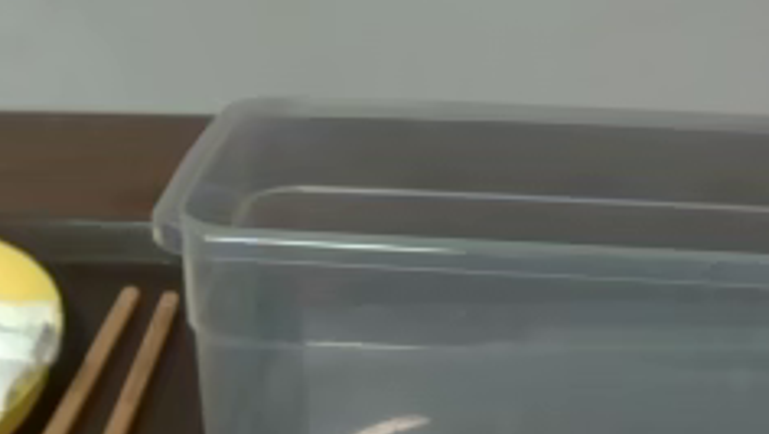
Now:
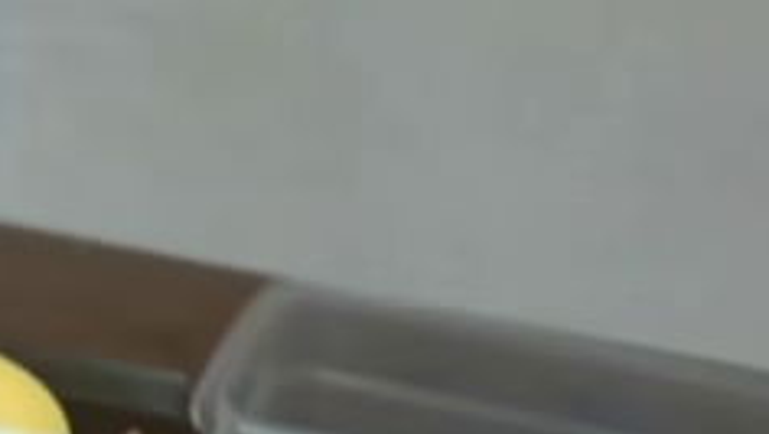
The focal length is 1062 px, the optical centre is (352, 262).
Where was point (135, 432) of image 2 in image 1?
[130, 287]
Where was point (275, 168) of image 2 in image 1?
[232, 0]
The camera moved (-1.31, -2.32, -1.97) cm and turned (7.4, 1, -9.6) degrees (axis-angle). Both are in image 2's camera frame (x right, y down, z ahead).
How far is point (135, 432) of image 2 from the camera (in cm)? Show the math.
Match in image 1: (130, 287)
Lens distortion: small
Corrected for the turn = (130, 287) rotated by (-7.4, -1, 9.6) degrees = (96, 385)
Parallax in y = 385 − 432 = -47 px
Pixels from centre = 385 − 262 = 123 px
Depth = (focal length × move down − pixels from centre × move ahead) / parallax = (1062 × (-2.32) − 123 × (-1.97)) / (-47) = (-2463.84 − (-242.31)) / (-47) = -2221.53 / (-47) = 47.3 cm
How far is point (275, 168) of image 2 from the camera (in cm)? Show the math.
Match in image 1: (232, 0)
Lens distortion: small
Corrected for the turn = (232, 0) rotated by (-7.4, -1, 9.6) degrees = (249, 123)
Parallax in y = 123 − 168 = -45 px
Pixels from centre = 123 − 262 = -139 px
Depth = (focal length × move down − pixels from centre × move ahead) / parallax = (1062 × (-2.32) − (-139) × (-1.97)) / (-45) = (-2463.84 − 273.83) / (-45) = -2737.67 / (-45) = 60.8 cm
